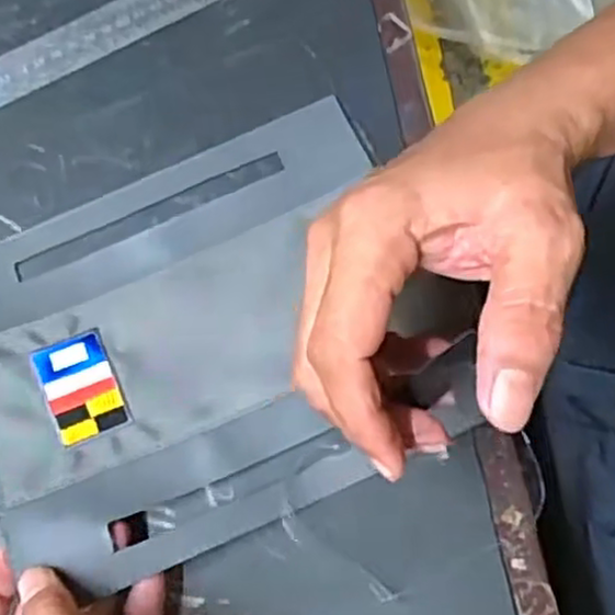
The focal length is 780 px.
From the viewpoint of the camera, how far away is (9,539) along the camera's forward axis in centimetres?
31.6

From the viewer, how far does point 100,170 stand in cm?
38.8

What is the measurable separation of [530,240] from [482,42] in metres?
1.13

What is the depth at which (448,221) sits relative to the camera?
0.25 meters

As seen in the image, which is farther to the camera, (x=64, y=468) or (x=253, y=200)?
(x=253, y=200)

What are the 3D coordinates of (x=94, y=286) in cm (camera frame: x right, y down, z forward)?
(-10.3, -1.0, 36.9)

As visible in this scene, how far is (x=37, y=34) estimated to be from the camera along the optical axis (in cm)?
40.8

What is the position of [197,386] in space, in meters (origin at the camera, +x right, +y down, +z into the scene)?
(-0.050, 0.036, 0.355)

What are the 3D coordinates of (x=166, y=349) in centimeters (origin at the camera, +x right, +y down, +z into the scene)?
(-6.6, 1.9, 36.0)

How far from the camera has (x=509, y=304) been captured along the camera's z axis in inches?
9.14

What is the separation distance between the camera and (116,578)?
1.045 feet

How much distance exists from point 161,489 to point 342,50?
0.785 ft

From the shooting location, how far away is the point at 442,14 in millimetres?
1273

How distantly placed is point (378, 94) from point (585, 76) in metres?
0.13

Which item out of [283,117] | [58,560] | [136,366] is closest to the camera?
[58,560]

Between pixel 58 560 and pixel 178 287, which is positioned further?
pixel 178 287

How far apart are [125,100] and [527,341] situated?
0.26m

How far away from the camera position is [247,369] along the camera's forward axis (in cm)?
35.8

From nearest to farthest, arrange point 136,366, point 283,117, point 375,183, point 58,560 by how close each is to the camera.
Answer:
point 375,183, point 58,560, point 136,366, point 283,117

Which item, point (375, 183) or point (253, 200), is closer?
point (375, 183)

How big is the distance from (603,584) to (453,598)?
11.6 cm

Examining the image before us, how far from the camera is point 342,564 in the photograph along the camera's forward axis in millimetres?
341
